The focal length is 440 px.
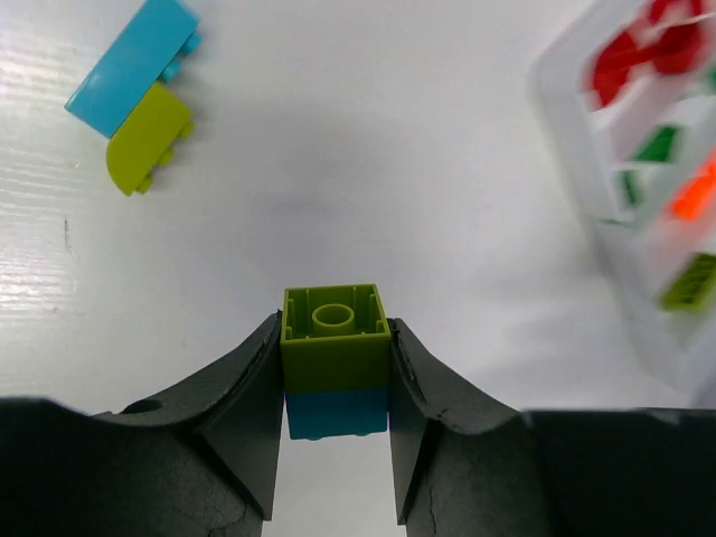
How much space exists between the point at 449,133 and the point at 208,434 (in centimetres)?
26.9

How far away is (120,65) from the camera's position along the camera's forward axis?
0.177 meters

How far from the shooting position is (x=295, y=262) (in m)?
0.272

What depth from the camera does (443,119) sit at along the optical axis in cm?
28.7

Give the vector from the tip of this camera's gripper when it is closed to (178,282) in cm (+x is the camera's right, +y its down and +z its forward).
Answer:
(-9.4, -1.1, 9.5)

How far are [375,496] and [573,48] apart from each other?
37.1 centimetres

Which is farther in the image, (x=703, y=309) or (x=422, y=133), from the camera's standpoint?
(x=703, y=309)

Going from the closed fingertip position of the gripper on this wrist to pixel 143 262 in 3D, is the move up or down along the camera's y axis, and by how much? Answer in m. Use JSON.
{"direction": "up", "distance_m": 0.022}

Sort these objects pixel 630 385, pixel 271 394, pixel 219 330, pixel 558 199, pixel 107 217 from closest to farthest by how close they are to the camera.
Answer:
pixel 271 394
pixel 107 217
pixel 219 330
pixel 558 199
pixel 630 385

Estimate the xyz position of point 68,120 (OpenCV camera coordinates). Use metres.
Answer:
(-0.133, -0.070, 0.200)

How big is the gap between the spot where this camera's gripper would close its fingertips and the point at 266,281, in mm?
129

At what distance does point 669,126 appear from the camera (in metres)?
0.355

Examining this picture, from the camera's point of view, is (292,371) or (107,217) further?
(107,217)

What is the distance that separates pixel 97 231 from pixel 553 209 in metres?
0.326

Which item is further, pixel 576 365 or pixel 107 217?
pixel 576 365

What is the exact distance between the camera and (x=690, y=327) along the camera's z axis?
467 millimetres

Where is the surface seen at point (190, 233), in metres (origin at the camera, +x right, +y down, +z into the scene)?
(-0.091, -0.021, 0.239)

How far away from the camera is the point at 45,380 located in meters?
0.229

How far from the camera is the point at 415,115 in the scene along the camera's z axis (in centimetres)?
27.7

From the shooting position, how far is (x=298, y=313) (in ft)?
0.485

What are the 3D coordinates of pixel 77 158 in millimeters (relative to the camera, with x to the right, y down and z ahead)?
(-132, -54, 206)

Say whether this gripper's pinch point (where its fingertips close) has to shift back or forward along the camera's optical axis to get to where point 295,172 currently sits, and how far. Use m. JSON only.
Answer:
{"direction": "forward", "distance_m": 0.106}

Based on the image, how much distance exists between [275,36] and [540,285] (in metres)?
0.289

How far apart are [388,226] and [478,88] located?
0.110m

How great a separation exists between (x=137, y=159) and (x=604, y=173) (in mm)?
303

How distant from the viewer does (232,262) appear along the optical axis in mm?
255

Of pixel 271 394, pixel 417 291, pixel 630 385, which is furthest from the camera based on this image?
pixel 630 385
